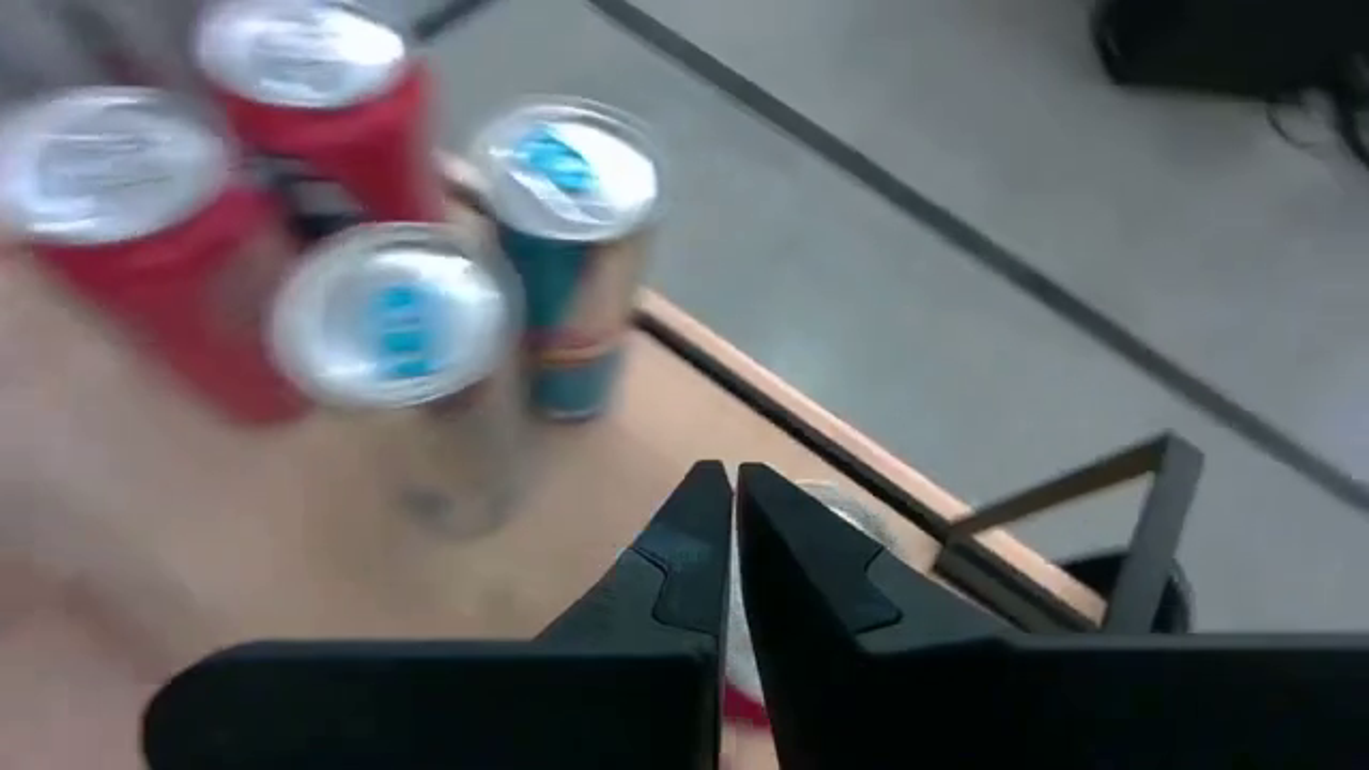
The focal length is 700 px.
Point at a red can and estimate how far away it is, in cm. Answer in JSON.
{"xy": [150, 225], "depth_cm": 18.2}
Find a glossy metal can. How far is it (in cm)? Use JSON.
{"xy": [563, 157], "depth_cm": 19.6}
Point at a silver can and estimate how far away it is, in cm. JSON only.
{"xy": [396, 302], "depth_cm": 17.0}
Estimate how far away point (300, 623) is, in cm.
25.6
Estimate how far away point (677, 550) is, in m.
0.074
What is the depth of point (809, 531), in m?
0.079
